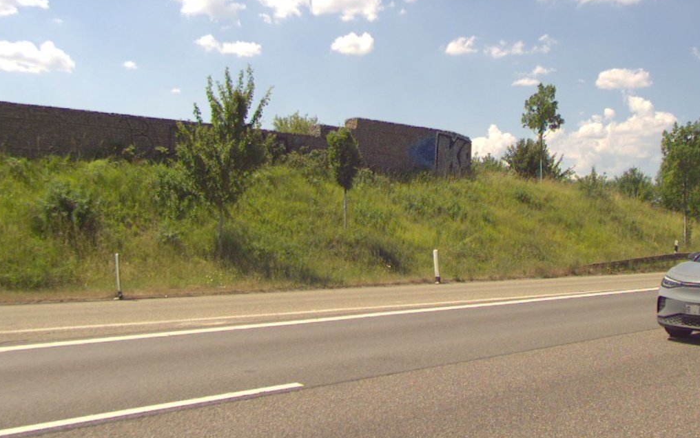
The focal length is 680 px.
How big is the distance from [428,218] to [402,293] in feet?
39.4

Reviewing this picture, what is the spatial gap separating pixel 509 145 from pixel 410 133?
54.6 ft

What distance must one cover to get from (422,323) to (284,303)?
4.37 m

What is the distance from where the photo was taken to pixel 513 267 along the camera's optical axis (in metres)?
26.0

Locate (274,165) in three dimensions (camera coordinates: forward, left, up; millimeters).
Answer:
(27898, 3065, 2062)

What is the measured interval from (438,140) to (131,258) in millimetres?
18950

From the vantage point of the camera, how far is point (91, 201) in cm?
2175

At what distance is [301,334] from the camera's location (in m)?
9.94

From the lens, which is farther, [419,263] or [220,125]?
[419,263]

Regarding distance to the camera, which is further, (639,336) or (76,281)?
(76,281)

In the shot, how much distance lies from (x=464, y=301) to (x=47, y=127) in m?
16.9

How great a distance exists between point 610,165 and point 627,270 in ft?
84.3

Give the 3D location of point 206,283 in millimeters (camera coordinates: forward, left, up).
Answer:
(18722, 3920, -1698)

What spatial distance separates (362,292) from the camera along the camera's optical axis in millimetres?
17324

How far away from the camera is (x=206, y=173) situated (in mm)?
21347

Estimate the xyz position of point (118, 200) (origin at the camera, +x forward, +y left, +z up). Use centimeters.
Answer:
(2293, 773, 59)

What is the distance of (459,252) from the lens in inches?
1060

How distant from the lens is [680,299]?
32.0 feet

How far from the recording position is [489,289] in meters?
18.2

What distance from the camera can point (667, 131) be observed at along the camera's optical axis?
3770 cm

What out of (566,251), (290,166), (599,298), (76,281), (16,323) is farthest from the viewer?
(566,251)

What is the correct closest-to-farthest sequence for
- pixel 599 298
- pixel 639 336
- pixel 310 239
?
pixel 639 336 → pixel 599 298 → pixel 310 239

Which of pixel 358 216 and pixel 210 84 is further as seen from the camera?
pixel 358 216
